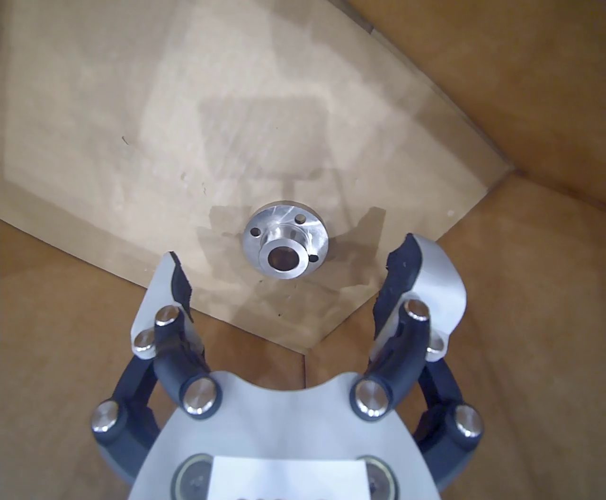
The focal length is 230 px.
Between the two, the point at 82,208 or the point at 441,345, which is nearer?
the point at 441,345

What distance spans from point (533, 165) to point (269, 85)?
0.135 m

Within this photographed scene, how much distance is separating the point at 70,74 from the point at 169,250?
0.369 ft

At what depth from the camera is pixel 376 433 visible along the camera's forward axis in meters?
0.054

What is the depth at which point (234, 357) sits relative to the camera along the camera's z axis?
18.2 cm

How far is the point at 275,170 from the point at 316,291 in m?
0.097

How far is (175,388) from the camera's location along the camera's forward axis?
0.063 m

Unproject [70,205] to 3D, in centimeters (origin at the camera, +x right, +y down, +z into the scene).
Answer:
(-15.1, -2.4, 14.4)

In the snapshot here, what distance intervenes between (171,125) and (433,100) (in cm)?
13.6

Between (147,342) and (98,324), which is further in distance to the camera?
(98,324)

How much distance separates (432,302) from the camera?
8.0 centimetres

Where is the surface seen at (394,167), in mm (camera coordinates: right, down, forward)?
(56, -42, 126)

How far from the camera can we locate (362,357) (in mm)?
158

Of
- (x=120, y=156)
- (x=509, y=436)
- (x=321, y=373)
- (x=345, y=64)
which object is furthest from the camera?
(x=321, y=373)

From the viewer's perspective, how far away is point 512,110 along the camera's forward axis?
0.078 meters

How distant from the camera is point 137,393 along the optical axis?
72mm

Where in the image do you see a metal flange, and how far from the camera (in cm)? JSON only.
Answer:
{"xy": [286, 244], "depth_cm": 13.8}

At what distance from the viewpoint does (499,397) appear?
8.2 centimetres
